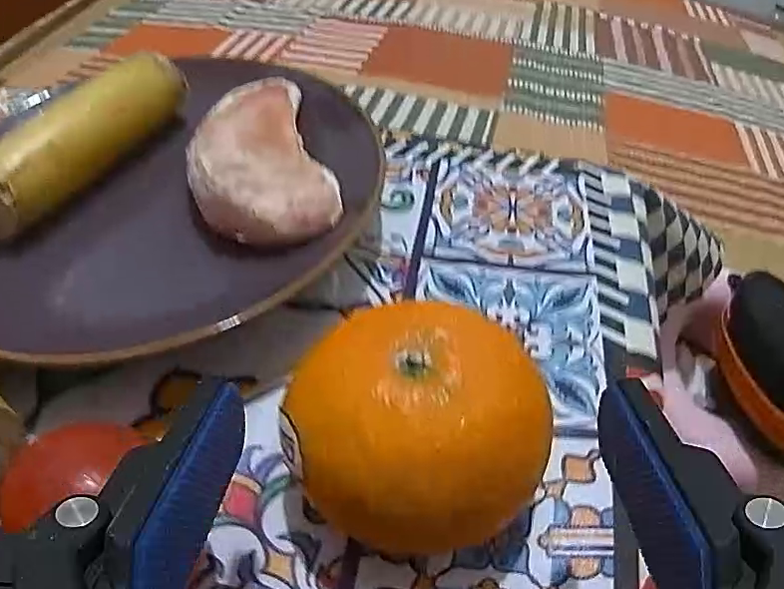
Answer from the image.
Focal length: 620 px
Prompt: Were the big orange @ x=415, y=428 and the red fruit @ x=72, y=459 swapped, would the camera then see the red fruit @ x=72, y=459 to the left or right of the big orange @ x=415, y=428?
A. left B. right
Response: B.

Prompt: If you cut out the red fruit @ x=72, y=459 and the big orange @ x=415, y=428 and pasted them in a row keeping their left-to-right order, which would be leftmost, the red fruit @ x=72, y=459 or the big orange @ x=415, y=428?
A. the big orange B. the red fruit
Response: B.

